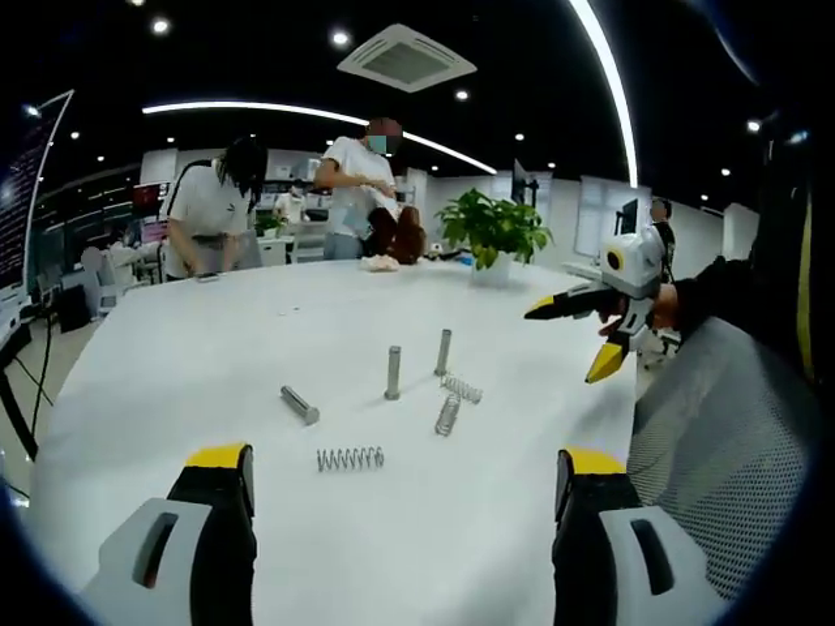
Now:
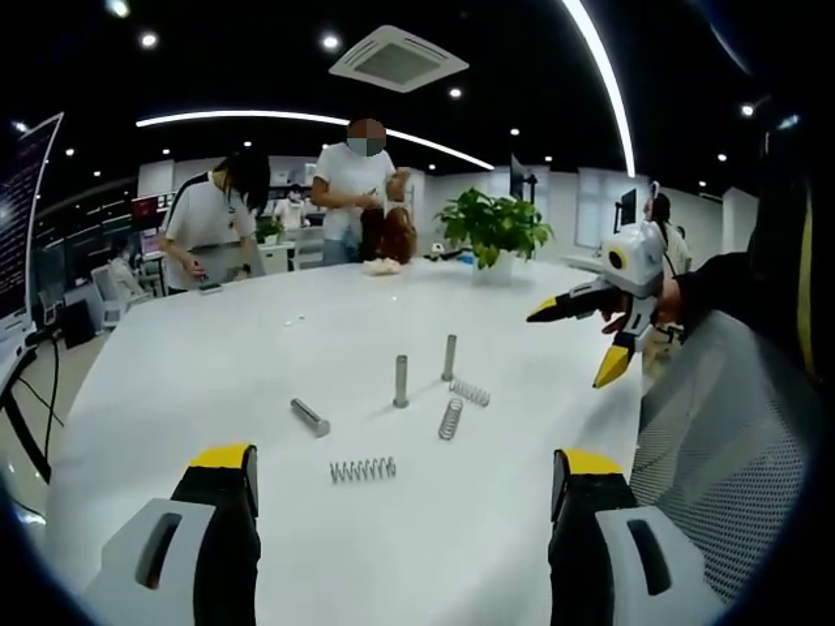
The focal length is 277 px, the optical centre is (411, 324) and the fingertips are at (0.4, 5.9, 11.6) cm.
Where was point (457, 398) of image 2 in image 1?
[451, 394]
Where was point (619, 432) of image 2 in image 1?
[611, 430]
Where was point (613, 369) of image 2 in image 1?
[607, 365]
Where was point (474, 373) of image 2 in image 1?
[467, 371]
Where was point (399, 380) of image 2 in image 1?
[392, 372]
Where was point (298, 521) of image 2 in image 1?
[286, 510]
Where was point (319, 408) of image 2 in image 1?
[309, 396]
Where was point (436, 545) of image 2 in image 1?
[423, 539]
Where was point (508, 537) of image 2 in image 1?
[502, 536]
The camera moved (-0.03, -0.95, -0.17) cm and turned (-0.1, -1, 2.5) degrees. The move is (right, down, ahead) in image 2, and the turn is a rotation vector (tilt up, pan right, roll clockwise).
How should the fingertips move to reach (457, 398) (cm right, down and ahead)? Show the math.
Same point in image 1: (451, 394)
Lens distortion: small
Corrected for the turn = (451, 394) rotated by (0.1, 1, -2.5) degrees = (459, 392)
Parallax in y = 392 - 398 = -6 px, too small to triangulate
Estimated depth ≈ 30.4 cm
Right of the camera ≈ 5.2 cm
Down from the camera ≈ 8.4 cm
Offset = (right, down, depth) - fingertips = (5.2, 8.4, 30.4) - (0.4, 5.9, 11.6) = (4.8, 2.5, 18.8) cm
Would the fingertips close on that exact spot? no
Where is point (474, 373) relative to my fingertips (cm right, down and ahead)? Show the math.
Same point in image 1: (467, 371)
Lens distortion: small
Corrected for the turn = (467, 371) rotated by (0.1, 1, -2.5) degrees = (474, 368)
Parallax in y = 368 - 373 = -5 px, too small to triangulate
Estimated depth ≈ 36.2 cm
Right of the camera ≈ 8.4 cm
Down from the camera ≈ 6.6 cm
Offset = (right, down, depth) - fingertips = (8.4, 6.6, 36.2) - (0.4, 5.9, 11.6) = (8.0, 0.7, 24.6) cm
Would the fingertips close on that exact spot? no
